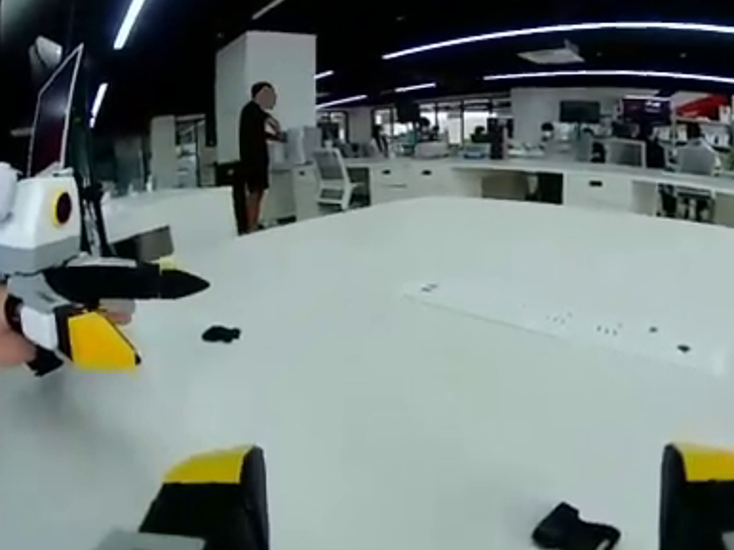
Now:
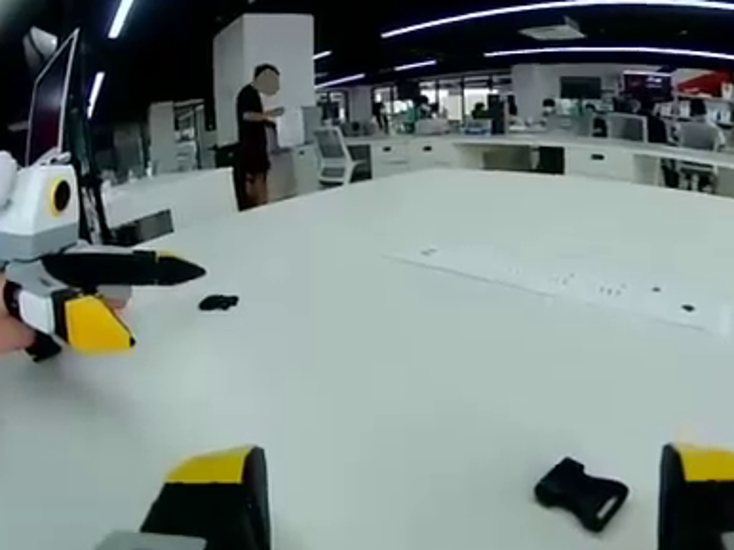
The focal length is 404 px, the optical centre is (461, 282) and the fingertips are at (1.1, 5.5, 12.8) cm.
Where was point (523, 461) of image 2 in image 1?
[519, 506]
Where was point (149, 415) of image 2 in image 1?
[151, 436]
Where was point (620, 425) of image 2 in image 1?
[613, 469]
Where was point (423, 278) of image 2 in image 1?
[422, 314]
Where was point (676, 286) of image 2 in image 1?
[672, 324]
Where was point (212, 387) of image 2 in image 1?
[216, 416]
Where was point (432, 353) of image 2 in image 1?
[432, 394]
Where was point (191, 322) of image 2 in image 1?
[194, 350]
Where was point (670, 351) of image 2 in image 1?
[664, 389]
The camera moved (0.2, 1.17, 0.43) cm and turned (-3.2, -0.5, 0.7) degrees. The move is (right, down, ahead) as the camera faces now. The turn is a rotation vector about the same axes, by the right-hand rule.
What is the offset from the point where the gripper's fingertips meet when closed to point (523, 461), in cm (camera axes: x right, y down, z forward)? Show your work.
In image 1: (519, 506)
Lens distortion: too large to triangulate
Depth ≈ 14.5 cm
Right of the camera ≈ 2.4 cm
Down from the camera ≈ 7.0 cm
From the fingertips = (right, down, depth) − fingertips = (2.4, 7.0, 14.5) − (1.1, 5.5, 12.8) = (1.3, 1.5, 1.7) cm
Between the fingers? no
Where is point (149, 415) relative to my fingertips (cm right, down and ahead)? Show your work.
In image 1: (151, 436)
Lens distortion: too large to triangulate
Depth ≈ 16.0 cm
Right of the camera ≈ -16.9 cm
Down from the camera ≈ 7.2 cm
From the fingertips = (right, down, depth) − fingertips = (-16.9, 7.2, 16.0) − (1.1, 5.5, 12.8) = (-18.0, 1.7, 3.2) cm
Between the fingers? no
